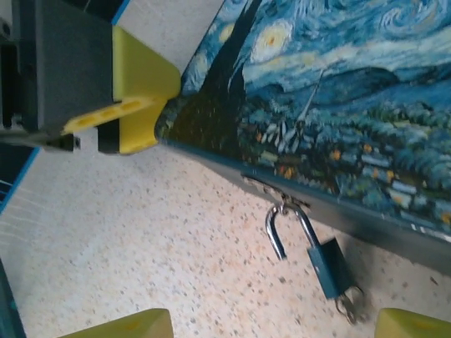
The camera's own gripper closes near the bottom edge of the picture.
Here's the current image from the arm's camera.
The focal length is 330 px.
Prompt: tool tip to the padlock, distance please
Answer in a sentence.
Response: The distance from the fingertips to the padlock is 57 mm.

